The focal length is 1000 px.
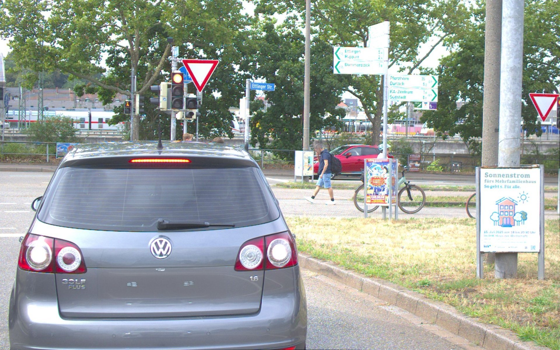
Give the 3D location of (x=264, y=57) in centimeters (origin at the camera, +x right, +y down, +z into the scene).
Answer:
(-63, -524, 4615)

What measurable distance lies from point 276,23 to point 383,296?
40.5m

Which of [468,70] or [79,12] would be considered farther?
[468,70]

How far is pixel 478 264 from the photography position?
38.5ft

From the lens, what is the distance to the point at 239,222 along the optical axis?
265 inches

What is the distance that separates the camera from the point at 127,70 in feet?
154

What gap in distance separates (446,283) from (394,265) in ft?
4.34

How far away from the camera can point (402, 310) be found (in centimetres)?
945

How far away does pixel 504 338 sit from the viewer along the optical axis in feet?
24.4

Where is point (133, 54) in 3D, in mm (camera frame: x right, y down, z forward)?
(-6617, -5319, 45776)

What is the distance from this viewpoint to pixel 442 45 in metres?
48.1

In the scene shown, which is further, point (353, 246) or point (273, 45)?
point (273, 45)

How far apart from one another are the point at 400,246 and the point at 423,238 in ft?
6.01

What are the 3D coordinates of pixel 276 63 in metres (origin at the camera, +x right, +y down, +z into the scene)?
(-0.09, -4.93, 46.02)

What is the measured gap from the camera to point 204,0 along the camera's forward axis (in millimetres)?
42170

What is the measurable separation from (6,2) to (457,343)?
3878cm

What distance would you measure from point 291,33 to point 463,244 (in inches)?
1454

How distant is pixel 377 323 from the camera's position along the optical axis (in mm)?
8696

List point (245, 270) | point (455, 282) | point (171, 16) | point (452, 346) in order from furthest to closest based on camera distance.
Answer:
point (171, 16) > point (455, 282) > point (452, 346) > point (245, 270)

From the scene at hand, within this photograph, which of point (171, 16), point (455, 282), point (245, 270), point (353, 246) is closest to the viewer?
point (245, 270)

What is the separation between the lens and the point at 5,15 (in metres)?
42.5

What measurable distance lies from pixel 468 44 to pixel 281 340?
45.5 meters

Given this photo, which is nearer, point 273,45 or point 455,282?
point 455,282
